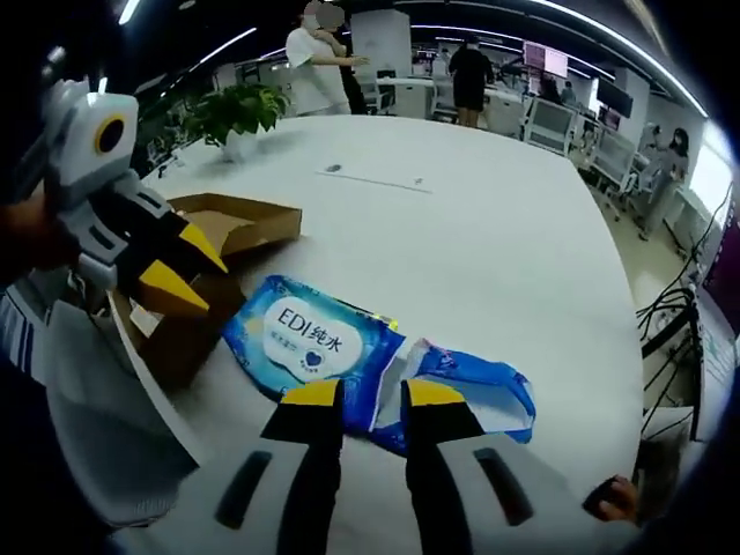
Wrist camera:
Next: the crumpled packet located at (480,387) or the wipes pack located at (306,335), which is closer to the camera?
crumpled packet
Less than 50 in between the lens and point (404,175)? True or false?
True.
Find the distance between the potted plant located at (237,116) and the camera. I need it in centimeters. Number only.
57.6
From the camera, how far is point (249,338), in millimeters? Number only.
232
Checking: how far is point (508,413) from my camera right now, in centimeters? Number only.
15.3
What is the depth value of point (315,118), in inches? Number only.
40.4
